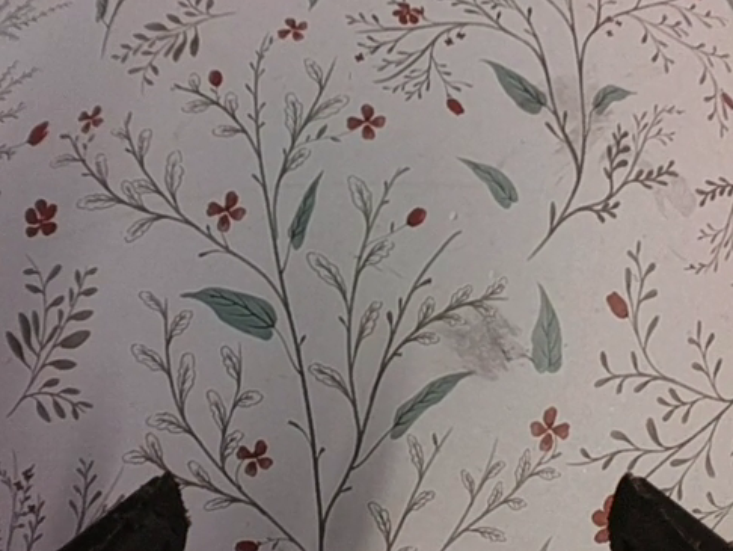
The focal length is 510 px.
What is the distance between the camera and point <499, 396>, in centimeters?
17
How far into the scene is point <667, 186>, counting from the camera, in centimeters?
19
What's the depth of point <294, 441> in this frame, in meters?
0.17
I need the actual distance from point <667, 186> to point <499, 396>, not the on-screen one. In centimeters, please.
12
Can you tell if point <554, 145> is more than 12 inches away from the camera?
no
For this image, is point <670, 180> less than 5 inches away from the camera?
no
